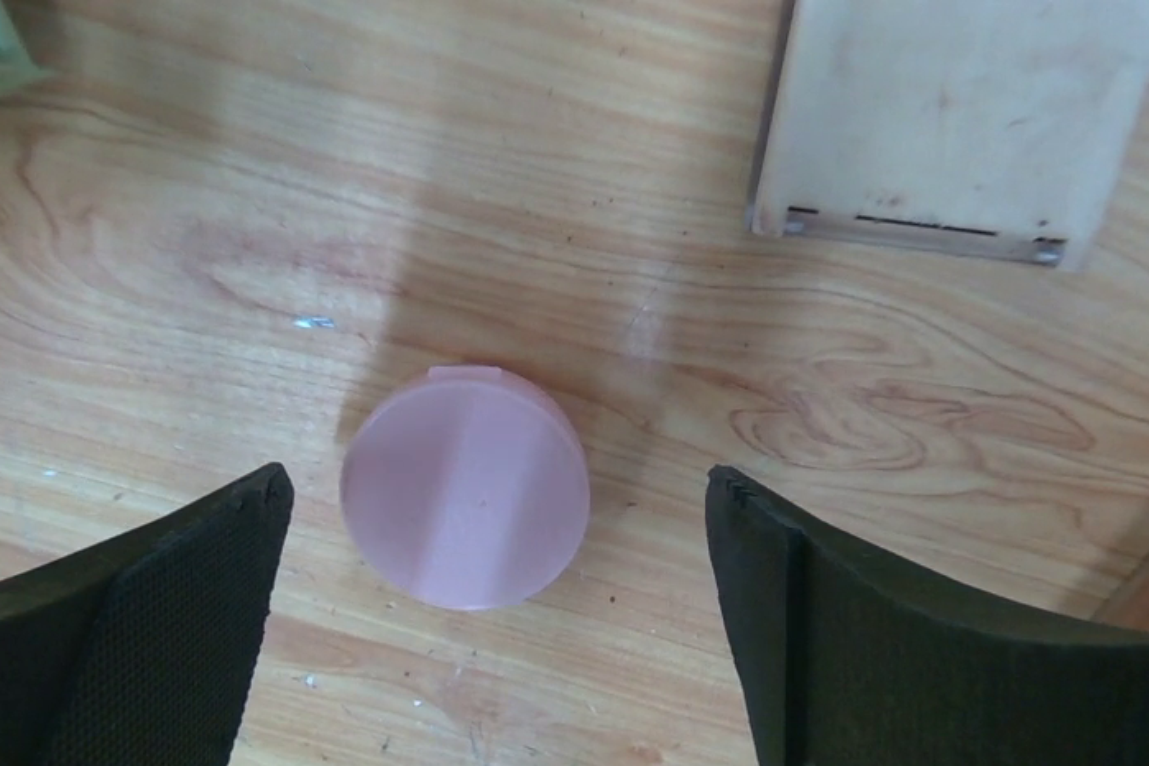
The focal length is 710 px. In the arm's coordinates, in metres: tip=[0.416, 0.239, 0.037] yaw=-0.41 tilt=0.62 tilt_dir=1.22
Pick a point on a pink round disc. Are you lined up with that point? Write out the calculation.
Pink round disc: pixel (464, 475)
Spot straight below the gripper: (500, 480)
Offset right in the image ≈ -0.008 m
Offset up in the image ≈ 0.001 m
Image right, in the arm's axes = (cos(yaw), sin(yaw)) = (cos(-0.41), sin(-0.41)) = (0.917, -0.399)
Image up, in the arm's axes = (-sin(yaw), cos(yaw)) = (0.399, 0.917)
Move = offset right * image right + offset up * image up = -0.008 * (0.917, -0.399) + 0.001 * (0.399, 0.917) = (-0.007, 0.004) m
Target = tip + move = (0.416, 0.239) + (-0.007, 0.004) = (0.409, 0.243) m
Distance to move = sqrt((-0.007)^2 + 0.004^2) = 0.008 m
Lined up (within 0.02 m)? 0.008 < 0.02, so yes
